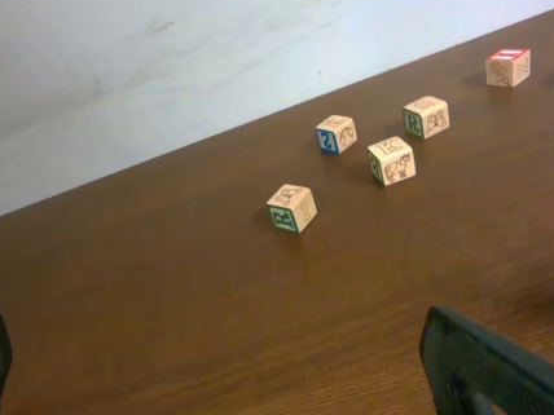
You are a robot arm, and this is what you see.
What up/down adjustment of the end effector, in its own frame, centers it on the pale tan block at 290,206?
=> Down: 10.7 centimetres.
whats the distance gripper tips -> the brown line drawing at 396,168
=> 33.2 centimetres.
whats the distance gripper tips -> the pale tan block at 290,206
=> 27.9 centimetres.
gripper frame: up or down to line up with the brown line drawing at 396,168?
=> Down.
